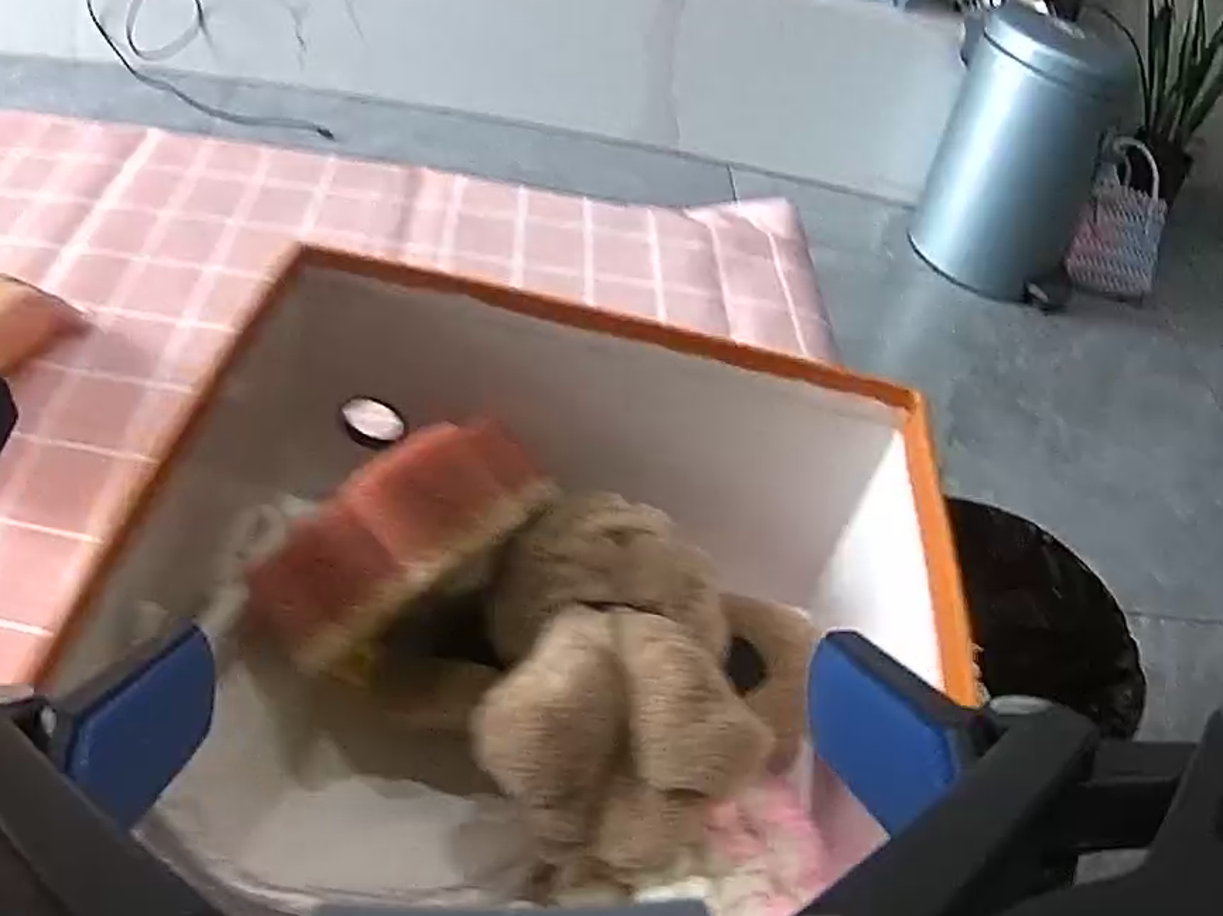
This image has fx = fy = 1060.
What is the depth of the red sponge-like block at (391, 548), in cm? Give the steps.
Real size ~ 3.7 cm
Edges: (342, 484), (432, 602)
Size in pixels = sqrt((432 - 342)**2 + (602 - 484)**2) = 148 px
Depth = focal length * real size / size in pixels = 1060 * 3.7 / 148 = 26.5 cm
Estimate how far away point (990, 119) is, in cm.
135.6
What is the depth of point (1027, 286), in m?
1.481
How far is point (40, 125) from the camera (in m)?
0.602
